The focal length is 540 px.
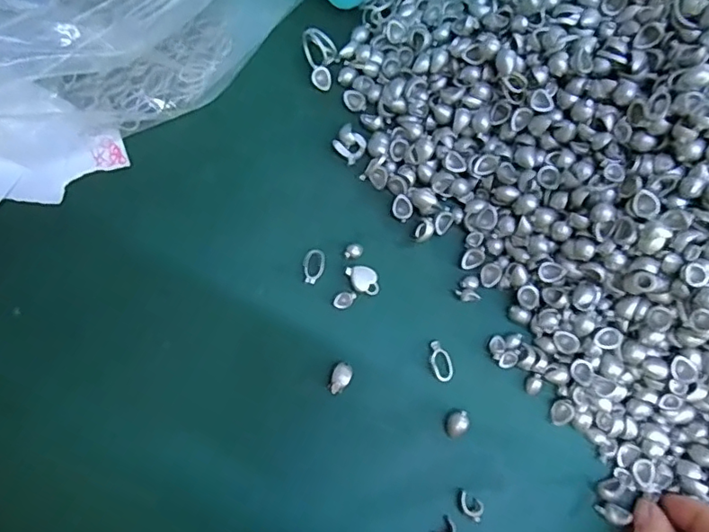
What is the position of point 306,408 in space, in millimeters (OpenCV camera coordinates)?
(-24, 70, 263)

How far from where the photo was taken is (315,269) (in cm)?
27.4

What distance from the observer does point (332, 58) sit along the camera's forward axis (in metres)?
0.294

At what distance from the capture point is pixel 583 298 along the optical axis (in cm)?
26.6

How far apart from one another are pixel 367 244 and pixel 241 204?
7.0 centimetres

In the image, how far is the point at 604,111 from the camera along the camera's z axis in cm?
25.9

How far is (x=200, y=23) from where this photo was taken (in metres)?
0.288

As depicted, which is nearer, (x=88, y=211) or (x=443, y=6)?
(x=88, y=211)

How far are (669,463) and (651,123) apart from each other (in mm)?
158

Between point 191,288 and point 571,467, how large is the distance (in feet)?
0.680

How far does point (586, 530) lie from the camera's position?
0.868 ft

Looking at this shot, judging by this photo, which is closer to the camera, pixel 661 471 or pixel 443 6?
pixel 661 471

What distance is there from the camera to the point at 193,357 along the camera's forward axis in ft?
0.858

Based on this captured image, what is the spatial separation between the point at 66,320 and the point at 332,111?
6.84 inches

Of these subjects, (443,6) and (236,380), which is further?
(443,6)

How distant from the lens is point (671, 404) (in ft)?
0.873

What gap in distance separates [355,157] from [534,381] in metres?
0.145

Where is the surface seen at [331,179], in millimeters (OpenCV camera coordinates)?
(-13, -46, 285)

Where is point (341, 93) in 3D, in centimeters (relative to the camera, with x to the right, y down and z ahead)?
(-0.8, -9.4, 29.3)

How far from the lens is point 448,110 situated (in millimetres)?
282
